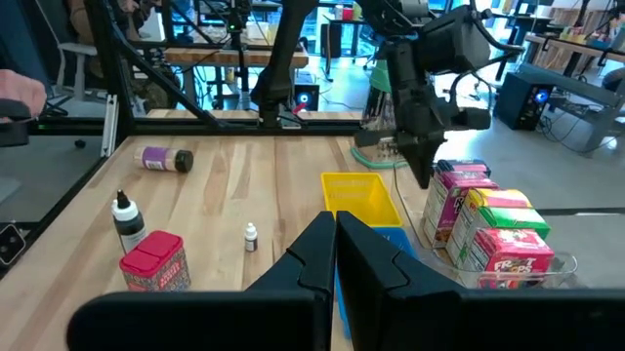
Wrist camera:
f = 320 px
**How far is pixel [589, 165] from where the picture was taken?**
In this image, the depth of pixel [589, 165] is roughly 2609 mm.

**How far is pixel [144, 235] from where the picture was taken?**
In this image, the depth of pixel [144, 235] is roughly 442 mm.

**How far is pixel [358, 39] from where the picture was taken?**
In this image, the depth of pixel [358, 39] is roughly 4174 mm.

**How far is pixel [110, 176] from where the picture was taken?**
In this image, the depth of pixel [110, 176] is roughly 637 mm.

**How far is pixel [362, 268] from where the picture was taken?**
In this image, the depth of pixel [362, 268] is roughly 70 mm.

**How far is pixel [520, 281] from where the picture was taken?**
In this image, the depth of pixel [520, 281] is roughly 357 mm.

